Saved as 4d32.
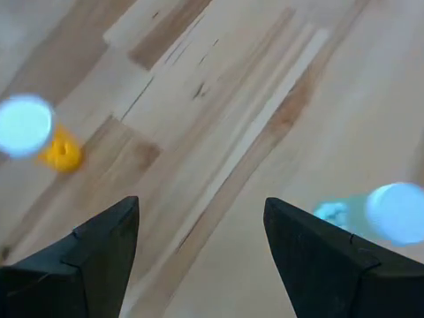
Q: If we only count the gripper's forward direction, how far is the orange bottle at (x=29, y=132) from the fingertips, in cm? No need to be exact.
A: around 3 cm
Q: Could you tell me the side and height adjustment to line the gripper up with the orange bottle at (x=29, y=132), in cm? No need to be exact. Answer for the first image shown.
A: 8 cm left and 2 cm up
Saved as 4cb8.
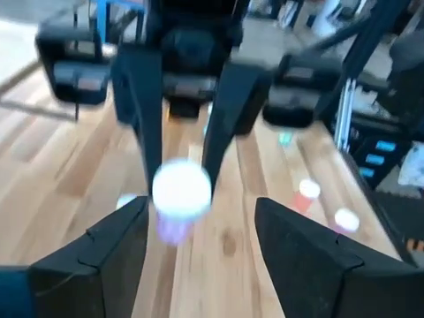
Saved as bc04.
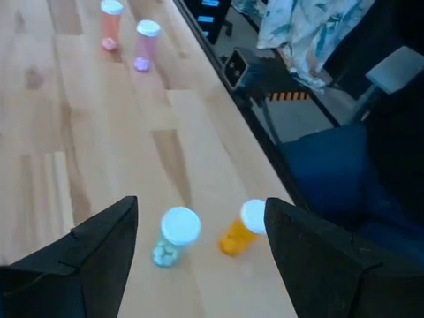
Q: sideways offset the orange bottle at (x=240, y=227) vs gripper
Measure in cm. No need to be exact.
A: 4 cm right
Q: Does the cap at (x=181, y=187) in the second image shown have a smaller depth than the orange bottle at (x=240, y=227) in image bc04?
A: yes
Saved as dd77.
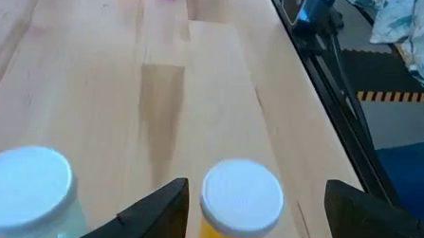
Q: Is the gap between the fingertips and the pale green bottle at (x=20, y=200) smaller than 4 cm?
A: no
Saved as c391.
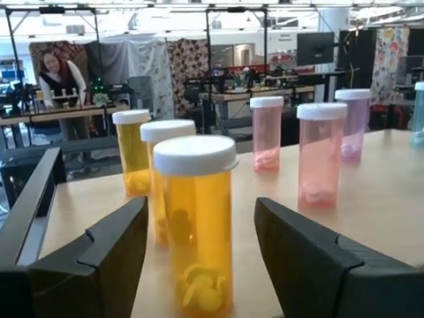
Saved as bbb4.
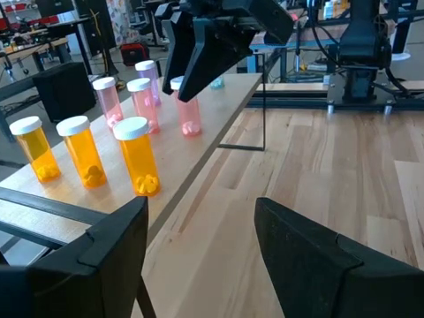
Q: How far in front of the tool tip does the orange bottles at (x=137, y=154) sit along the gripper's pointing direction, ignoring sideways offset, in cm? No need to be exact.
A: around 11 cm
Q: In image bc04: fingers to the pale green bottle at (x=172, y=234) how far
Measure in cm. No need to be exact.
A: around 9 cm
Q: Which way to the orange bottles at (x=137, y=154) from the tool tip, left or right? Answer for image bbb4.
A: left
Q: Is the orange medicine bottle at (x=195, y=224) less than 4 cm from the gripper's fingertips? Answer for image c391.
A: yes
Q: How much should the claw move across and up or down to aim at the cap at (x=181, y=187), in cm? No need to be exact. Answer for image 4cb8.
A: 1 cm left and 0 cm up
